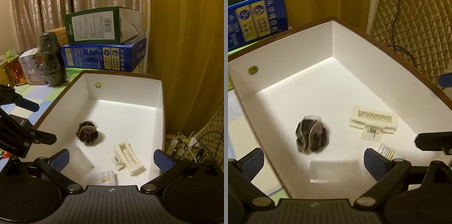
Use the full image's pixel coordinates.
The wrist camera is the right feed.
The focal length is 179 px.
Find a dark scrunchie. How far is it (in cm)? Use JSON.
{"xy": [311, 134], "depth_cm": 26.0}
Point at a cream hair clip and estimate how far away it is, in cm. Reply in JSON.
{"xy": [373, 120], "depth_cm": 30.0}
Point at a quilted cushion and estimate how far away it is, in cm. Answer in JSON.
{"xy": [421, 24], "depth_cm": 53.4}
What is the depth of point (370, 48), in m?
0.310
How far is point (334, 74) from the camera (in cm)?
40.7
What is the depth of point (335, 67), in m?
0.421
